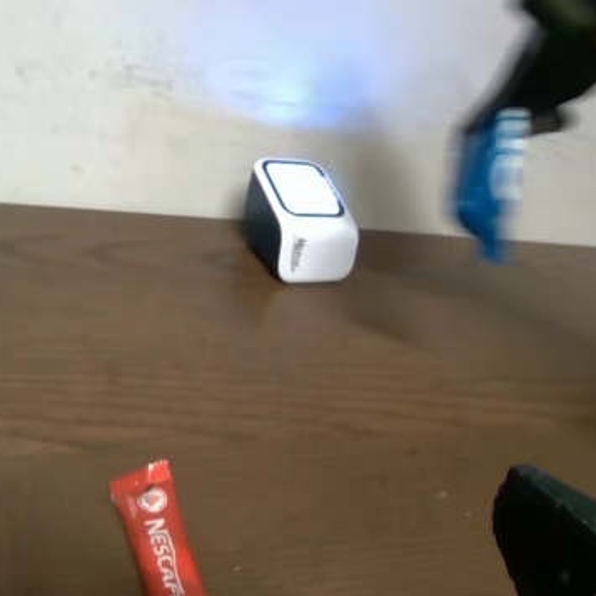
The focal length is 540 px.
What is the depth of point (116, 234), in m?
0.561
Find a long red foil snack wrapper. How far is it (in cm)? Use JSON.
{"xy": [141, 491], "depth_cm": 28.6}
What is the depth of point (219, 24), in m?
0.535
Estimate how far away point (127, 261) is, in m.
0.517
